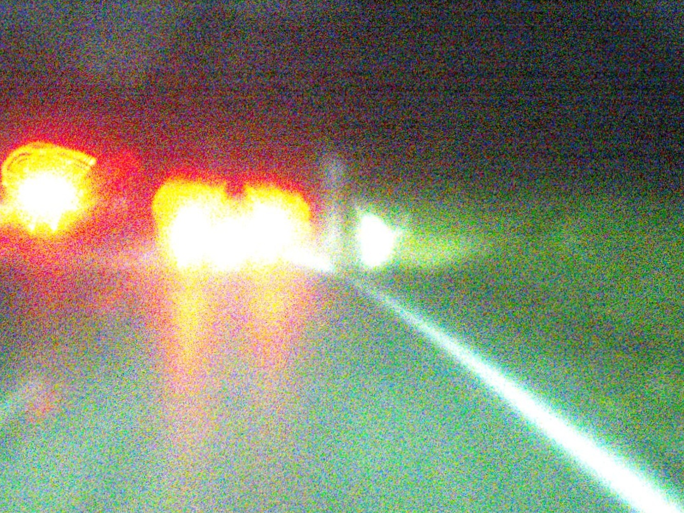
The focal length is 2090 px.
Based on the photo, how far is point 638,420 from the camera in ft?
47.1

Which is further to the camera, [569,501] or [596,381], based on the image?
[596,381]

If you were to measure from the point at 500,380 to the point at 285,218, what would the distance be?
1548 centimetres

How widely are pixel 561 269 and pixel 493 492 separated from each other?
28.9 metres

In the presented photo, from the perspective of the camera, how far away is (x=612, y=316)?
29099mm

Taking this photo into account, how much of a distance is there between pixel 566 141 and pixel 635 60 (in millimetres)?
2454

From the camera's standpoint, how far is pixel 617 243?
3887cm

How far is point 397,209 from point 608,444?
31.4 metres

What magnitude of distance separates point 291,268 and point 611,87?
15.9m

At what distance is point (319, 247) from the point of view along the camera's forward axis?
32680 millimetres

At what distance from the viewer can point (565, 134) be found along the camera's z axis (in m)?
48.4

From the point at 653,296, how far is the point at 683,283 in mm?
703

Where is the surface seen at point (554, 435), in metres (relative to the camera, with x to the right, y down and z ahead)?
(1.35, 1.13, 13.32)

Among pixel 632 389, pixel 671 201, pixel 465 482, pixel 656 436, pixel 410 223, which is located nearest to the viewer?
pixel 465 482

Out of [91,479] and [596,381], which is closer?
[91,479]

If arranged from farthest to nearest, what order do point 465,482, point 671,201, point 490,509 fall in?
1. point 671,201
2. point 465,482
3. point 490,509

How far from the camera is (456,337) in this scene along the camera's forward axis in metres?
21.7

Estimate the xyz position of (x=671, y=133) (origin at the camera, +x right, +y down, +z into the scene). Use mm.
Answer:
(6285, -2335, 39845)

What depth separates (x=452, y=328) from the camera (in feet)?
74.4

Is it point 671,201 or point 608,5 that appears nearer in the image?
point 671,201

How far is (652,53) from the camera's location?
47.8 metres

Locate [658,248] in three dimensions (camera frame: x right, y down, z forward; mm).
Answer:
(5266, -126, 34739)

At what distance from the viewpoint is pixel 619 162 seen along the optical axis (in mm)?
46395
